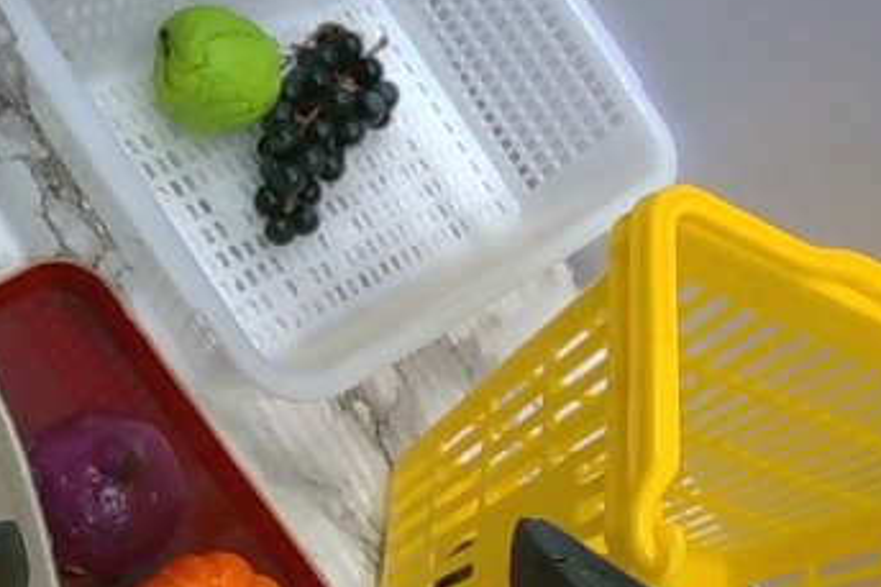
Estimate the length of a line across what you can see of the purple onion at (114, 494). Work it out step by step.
Real size ≈ 7.0 cm
Endpoints: (91, 414), (135, 566)
Apparent size = sqrt((135 - 91)^2 + (566 - 414)^2) = 158 px
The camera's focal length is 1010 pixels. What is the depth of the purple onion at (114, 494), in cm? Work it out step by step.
Distance from the camera = focal length * real size / apparent size = 1010 * 7.0 / 158 = 44.7 cm
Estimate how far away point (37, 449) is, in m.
0.439
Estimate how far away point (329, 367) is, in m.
0.446
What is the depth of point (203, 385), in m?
0.532
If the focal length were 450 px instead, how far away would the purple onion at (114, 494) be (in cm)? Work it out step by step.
Distance from the camera = focal length * real size / apparent size = 450 * 7.0 / 158 = 19.9 cm
